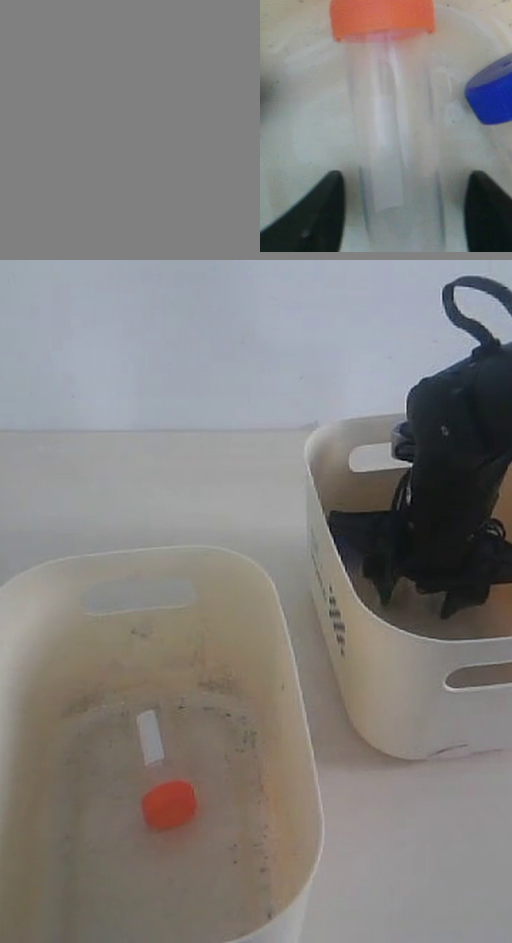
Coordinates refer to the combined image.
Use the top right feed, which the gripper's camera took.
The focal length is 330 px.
Operator: Which of the orange-capped tube at pixel (390, 94) or pixel (326, 206) is the shorter distance from the camera?
Robot: pixel (326, 206)
Operator: Of the two, pixel (261, 38) and pixel (303, 228), which is closest to the camera?
Robot: pixel (303, 228)
Operator: So is pixel (452, 177) further from the camera than 10 cm, would you say?
Robot: yes
Operator: Find the real distance, not the image one, between the orange-capped tube at pixel (390, 94) and pixel (452, 177). Measure in centimeters. Round it.
Robot: 4 cm
Operator: Give me the depth of pixel (449, 120). Measure in centimeters. Round it.
Robot: 12 cm
Operator: What's the z-distance of pixel (307, 183) from the camera in centimeters? Round it.
Robot: 14 cm
Operator: Depth of pixel (421, 122) from the viewer in centimeters? Round it.
Robot: 12 cm
